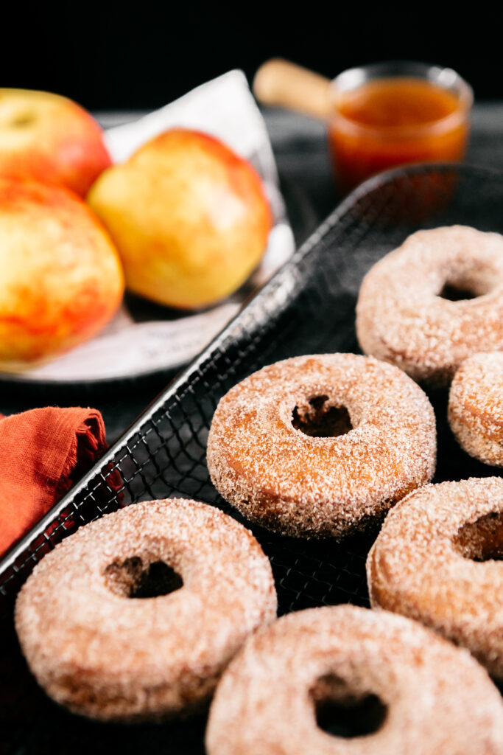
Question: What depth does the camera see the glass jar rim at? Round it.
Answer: Somewhere near 23 inches.

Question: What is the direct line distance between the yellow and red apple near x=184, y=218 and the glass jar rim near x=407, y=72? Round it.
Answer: Around 7 inches.

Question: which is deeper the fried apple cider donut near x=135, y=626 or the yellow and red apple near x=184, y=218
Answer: It's the yellow and red apple.

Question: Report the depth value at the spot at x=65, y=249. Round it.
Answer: Close to 19 inches.

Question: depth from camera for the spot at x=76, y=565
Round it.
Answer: I'd say 15 inches.

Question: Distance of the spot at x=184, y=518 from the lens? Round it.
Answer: Depth: 16 inches.

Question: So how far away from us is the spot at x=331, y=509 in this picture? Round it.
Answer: Roughly 16 inches from the viewpoint.

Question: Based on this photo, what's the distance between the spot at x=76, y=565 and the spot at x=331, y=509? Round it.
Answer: That's roughly 4 inches.

